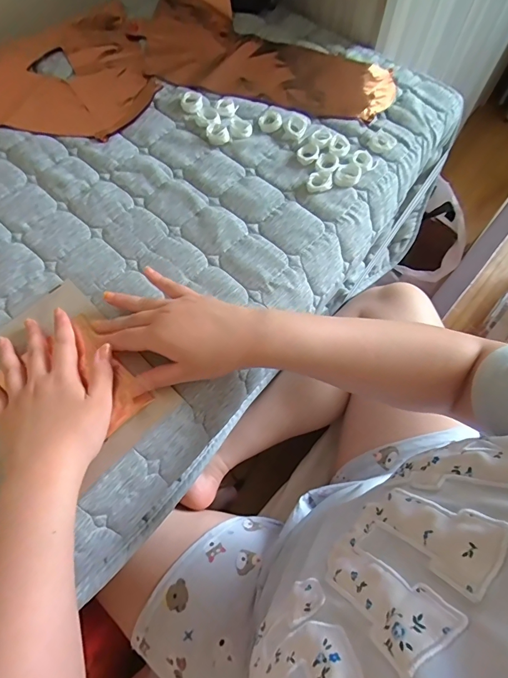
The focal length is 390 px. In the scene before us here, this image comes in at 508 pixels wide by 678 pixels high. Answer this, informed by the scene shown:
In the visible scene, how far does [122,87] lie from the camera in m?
0.551

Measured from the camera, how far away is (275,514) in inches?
25.27

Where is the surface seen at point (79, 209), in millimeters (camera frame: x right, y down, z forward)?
(-212, -157, 476)

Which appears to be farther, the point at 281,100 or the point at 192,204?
the point at 281,100

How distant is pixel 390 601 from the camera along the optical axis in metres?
0.236

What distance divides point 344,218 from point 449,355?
202 millimetres

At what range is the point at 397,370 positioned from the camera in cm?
37.0

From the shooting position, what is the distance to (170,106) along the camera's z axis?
0.539m

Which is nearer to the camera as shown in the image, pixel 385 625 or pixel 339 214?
pixel 385 625

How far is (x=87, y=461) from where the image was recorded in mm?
326

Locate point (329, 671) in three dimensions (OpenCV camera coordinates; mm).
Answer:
(44, 192, 227)

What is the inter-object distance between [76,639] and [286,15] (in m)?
0.797

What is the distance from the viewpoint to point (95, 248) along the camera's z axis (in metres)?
0.455

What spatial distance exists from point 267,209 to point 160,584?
19.33 inches

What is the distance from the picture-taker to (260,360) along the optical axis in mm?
361

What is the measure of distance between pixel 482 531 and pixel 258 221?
37.0 cm

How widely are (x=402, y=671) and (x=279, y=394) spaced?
41.5 cm

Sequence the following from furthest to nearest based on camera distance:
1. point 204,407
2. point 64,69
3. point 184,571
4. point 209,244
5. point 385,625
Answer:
1. point 64,69
2. point 184,571
3. point 209,244
4. point 204,407
5. point 385,625

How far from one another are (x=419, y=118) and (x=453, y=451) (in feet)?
1.457

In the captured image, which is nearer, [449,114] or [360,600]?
[360,600]

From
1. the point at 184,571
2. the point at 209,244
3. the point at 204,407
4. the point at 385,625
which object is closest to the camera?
the point at 385,625

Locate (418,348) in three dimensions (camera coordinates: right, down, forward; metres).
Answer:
(0.156, 0.009, 0.372)

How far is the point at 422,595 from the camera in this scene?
0.234 metres
